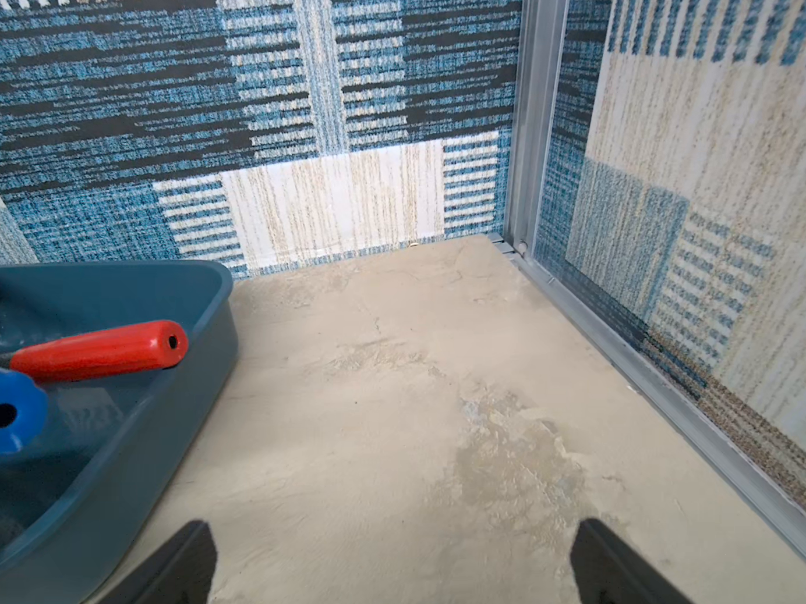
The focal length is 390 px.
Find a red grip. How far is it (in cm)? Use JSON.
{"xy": [140, 347], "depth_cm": 21.5}
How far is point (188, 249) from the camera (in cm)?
47.1
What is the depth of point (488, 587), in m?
0.20
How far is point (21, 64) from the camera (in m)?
0.35
